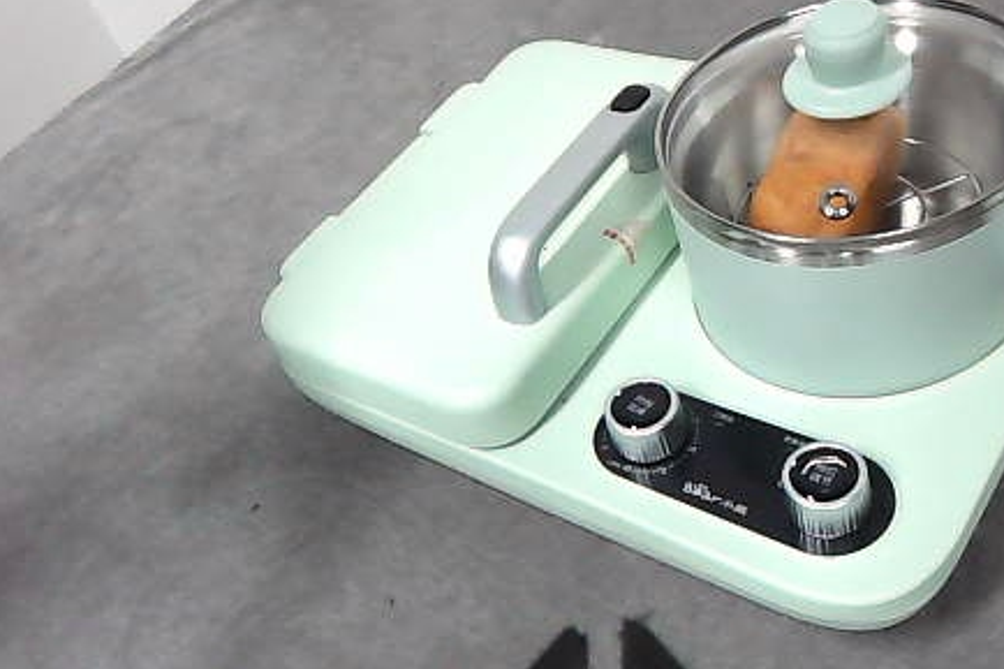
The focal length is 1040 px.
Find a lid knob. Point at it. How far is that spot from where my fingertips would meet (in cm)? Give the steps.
Where the fingertips would meet: at (607, 661), depth ~ 12.3 cm
Lid knob: at (845, 72), depth ~ 39.8 cm
Forward = object depth - fingertip depth = 39.8 - 12.3 = 27.5 cm
Right of the fingertips ~ 9.3 cm
Down from the fingertips ~ -15.8 cm
Straight-line distance = sqrt(forward**2 + right**2 + down**2) = sqrt(27.5**2 + 9.3**2 + (-15.8)**2) = 33.1 cm
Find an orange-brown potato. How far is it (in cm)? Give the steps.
Pixel: (820, 153)
Edges: (773, 159), (894, 179)
Size in pixels = sqrt((894 - 773)**2 + (179 - 159)**2) = 123 px
Actual size ~ 5.0 cm
Distance from the camera = focal length * actual size / size in pixels = 1040 * 5.0 / 123 = 42.3 cm
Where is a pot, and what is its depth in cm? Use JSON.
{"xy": [896, 309], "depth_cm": 40.0}
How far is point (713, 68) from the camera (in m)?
0.45
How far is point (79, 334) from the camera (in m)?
0.68
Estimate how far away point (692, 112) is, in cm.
45.1
